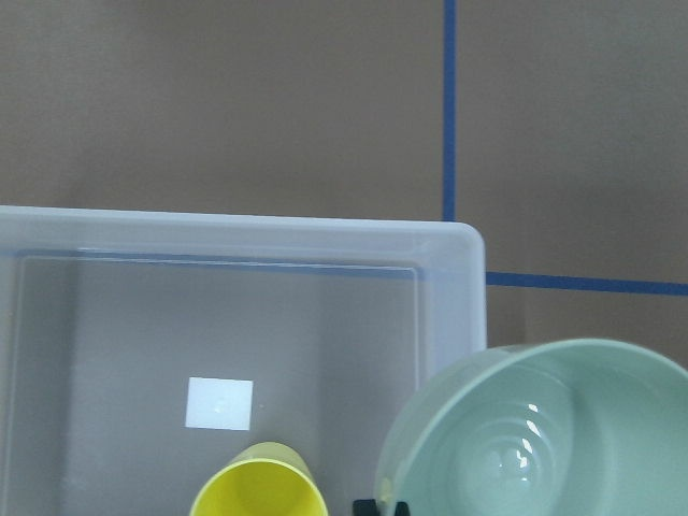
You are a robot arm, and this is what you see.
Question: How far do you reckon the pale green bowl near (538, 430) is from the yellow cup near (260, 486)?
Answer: distance from the pale green bowl near (538, 430) to the yellow cup near (260, 486) is roughly 8.2 in

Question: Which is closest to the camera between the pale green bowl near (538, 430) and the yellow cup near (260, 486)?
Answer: Of the two, the pale green bowl near (538, 430) and the yellow cup near (260, 486), the one nearest the camera is the pale green bowl.

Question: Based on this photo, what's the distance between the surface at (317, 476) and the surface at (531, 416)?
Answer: The surface at (317, 476) and the surface at (531, 416) sit about 7.8 in from each other.

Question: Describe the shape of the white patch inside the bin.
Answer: The white patch is roughly square.

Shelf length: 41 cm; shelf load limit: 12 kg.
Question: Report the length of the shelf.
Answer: The shelf is 41 cm long.

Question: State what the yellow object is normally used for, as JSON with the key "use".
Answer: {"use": "holding drinks"}

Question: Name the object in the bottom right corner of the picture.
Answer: A pale green bowl or cup

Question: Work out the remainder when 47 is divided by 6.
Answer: The remainder is 5.

